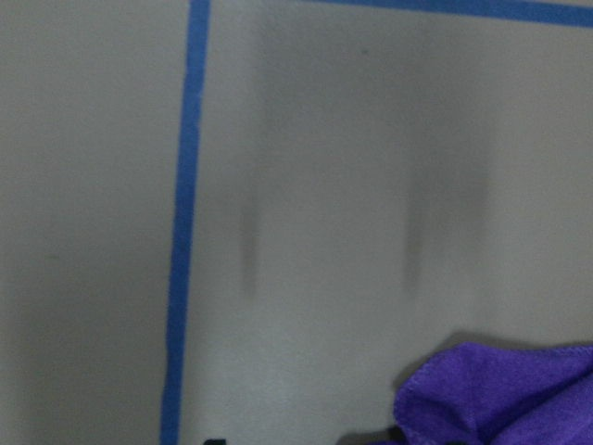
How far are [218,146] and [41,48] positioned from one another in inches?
3.88

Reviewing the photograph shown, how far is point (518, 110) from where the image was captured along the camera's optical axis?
21.8 cm

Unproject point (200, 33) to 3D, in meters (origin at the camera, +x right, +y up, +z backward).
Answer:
(-0.048, 0.092, -0.211)

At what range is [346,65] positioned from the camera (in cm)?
21.4

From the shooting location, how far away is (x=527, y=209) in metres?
0.22

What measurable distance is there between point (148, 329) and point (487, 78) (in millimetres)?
216

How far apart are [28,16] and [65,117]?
0.169 ft

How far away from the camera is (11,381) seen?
0.736 feet

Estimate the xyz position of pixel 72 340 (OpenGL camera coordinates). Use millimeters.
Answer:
(-117, -62, -223)

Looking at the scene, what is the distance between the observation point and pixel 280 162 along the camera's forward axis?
21.8 cm

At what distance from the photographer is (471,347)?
223 millimetres

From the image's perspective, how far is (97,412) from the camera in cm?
22.7

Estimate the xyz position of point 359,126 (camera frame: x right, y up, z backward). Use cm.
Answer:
(3.2, 4.8, -21.7)

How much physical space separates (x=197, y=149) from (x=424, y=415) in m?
0.18

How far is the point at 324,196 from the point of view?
8.65 inches

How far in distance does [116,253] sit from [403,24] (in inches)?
7.30

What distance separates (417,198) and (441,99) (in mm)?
51

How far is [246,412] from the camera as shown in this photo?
0.749ft
